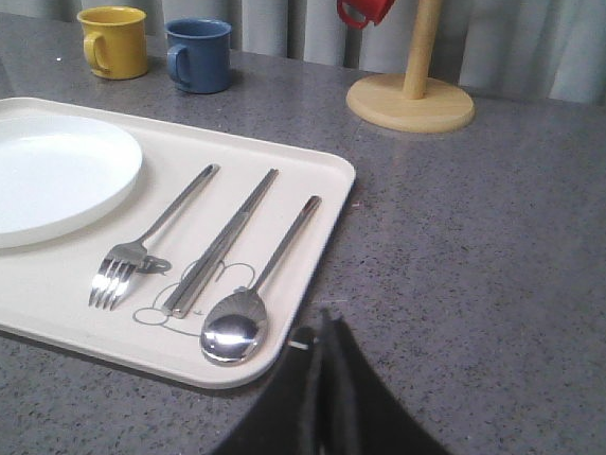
1. If you stretched a string from the spot at pixel (372, 238) straight to the spot at pixel (397, 367), how long would it be (metres)? Digits only.
0.121
2. In terms of distance to the camera, which is greater: the spot at pixel (120, 106) or the spot at pixel (2, 434)?
spot at pixel (120, 106)
3. What is the distance between the spot at pixel (22, 245) and the spot at pixel (120, 106), measured point to point (metres)? Digits only.
0.241
